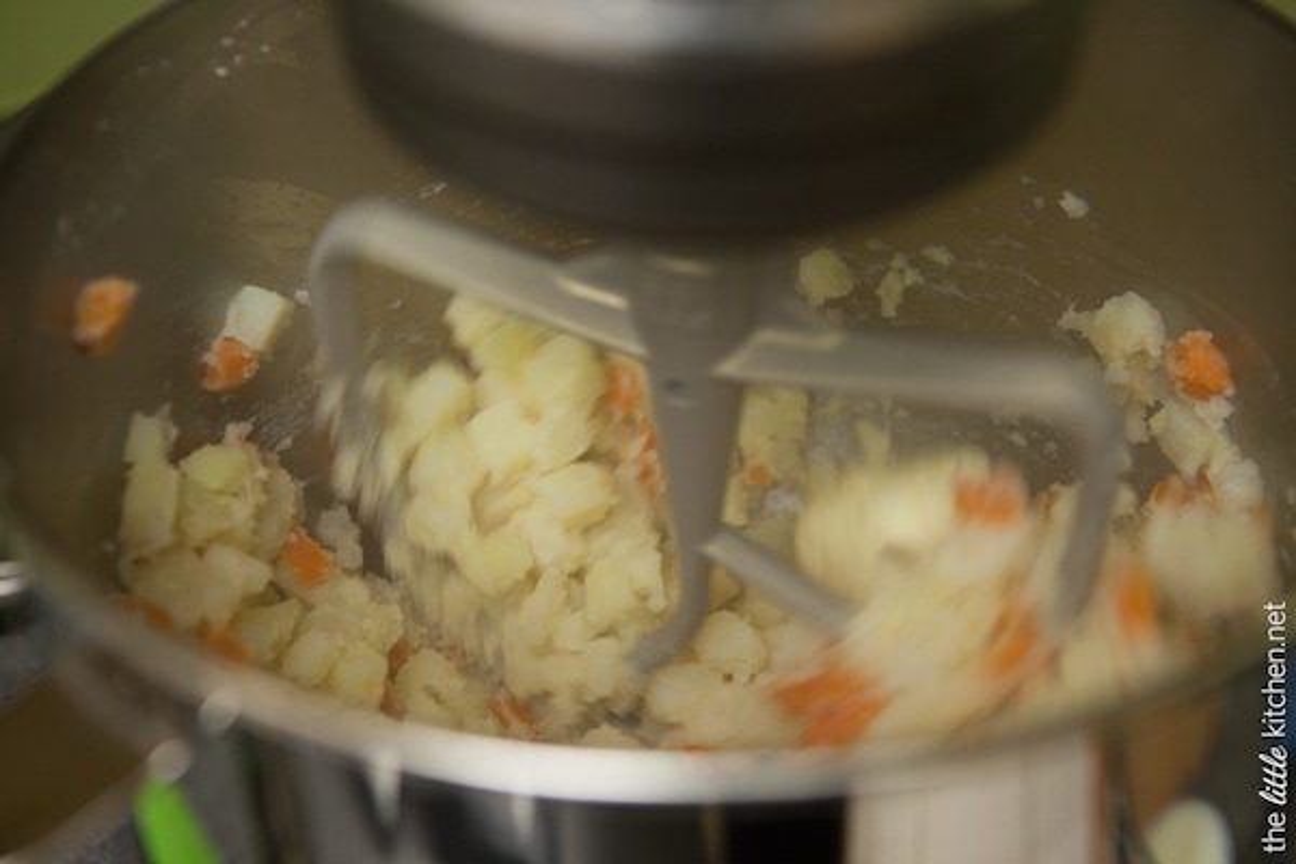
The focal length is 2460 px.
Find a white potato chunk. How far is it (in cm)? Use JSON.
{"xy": [1210, 558], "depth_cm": 40.5}
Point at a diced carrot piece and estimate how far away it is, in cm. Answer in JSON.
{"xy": [830, 705], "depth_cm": 39.4}
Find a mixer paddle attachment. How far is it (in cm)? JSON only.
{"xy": [705, 379], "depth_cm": 35.4}
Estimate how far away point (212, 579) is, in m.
0.415
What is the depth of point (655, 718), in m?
0.430
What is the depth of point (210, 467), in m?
0.428
